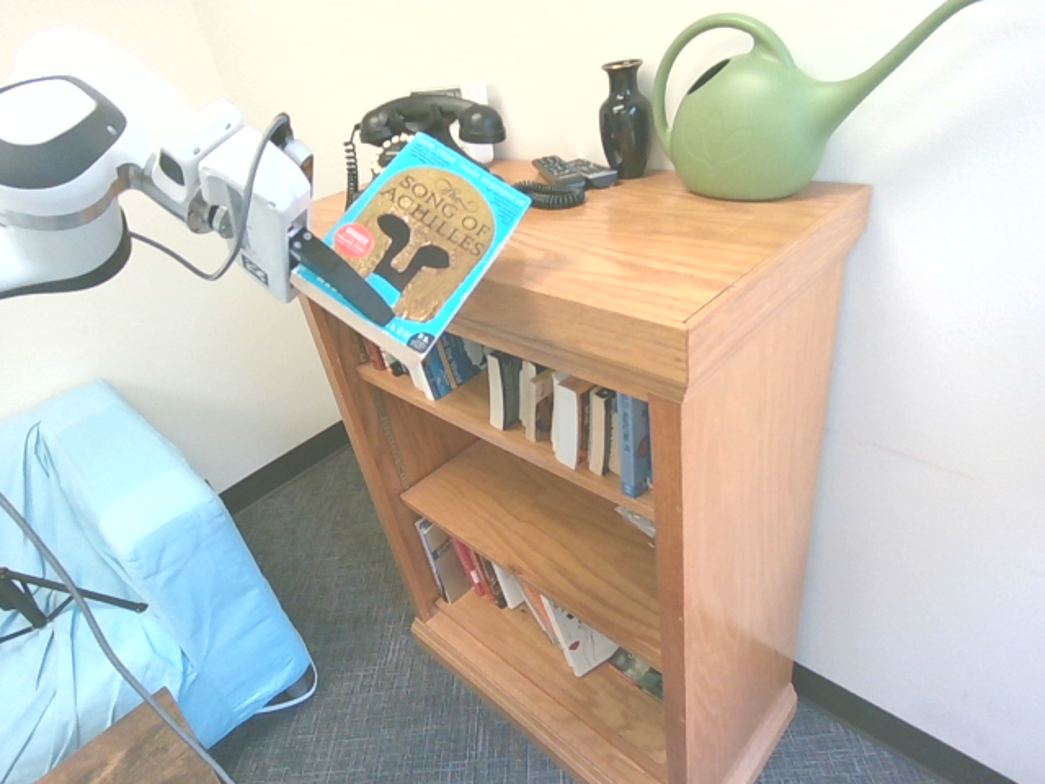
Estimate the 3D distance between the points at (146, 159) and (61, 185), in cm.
7.2
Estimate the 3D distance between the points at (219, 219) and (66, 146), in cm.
11.3
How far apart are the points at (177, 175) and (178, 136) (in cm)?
3.7
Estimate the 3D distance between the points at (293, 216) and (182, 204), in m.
0.09
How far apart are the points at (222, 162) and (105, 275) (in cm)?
20.7
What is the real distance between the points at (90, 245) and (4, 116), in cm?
11.1
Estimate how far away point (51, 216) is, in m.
0.49
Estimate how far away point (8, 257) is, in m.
0.54
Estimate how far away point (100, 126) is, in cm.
48.4
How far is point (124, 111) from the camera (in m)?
0.51
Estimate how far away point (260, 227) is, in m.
0.53
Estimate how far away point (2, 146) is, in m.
0.45
